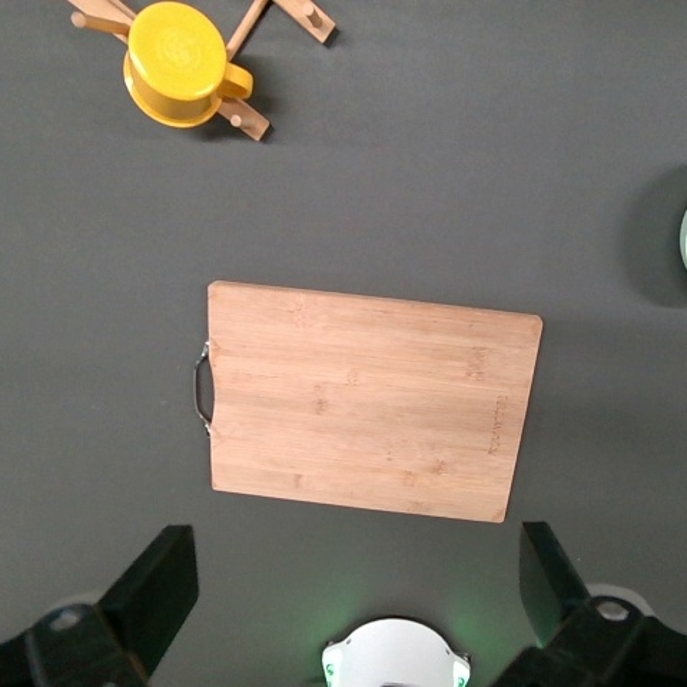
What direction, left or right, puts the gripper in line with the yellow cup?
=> left
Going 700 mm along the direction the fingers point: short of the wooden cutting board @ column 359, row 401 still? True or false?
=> false
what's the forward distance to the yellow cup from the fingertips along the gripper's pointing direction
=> 256 mm
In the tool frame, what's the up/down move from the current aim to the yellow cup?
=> up: 241 mm
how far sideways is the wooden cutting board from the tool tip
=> left: 27 mm
